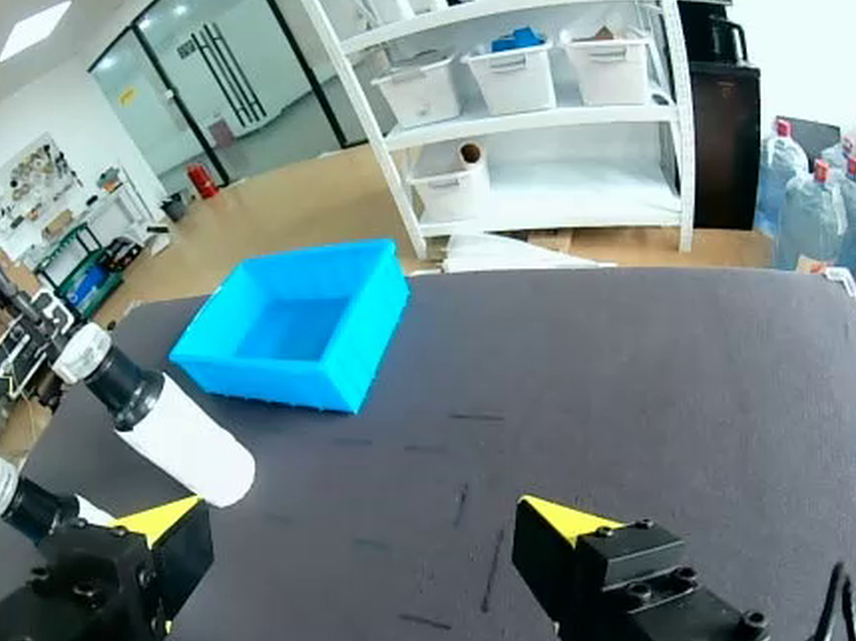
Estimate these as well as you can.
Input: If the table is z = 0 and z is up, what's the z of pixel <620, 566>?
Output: 195 mm
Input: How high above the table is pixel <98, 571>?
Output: 232 mm
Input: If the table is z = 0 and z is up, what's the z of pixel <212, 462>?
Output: 51 mm
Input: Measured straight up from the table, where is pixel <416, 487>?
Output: 0 mm
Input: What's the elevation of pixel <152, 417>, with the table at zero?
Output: 123 mm
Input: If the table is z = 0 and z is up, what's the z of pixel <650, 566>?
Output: 192 mm
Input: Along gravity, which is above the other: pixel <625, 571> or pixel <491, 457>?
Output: pixel <625, 571>
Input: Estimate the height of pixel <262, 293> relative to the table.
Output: 23 mm
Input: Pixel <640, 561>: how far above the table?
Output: 193 mm
